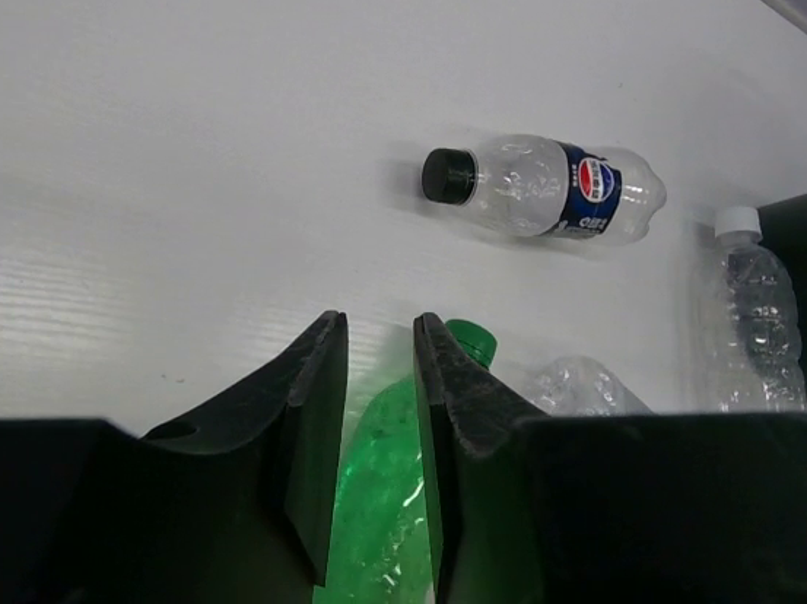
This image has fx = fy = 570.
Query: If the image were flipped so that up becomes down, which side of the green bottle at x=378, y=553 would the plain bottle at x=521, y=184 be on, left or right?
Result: right
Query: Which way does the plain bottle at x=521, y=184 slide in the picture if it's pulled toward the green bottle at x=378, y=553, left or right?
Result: left
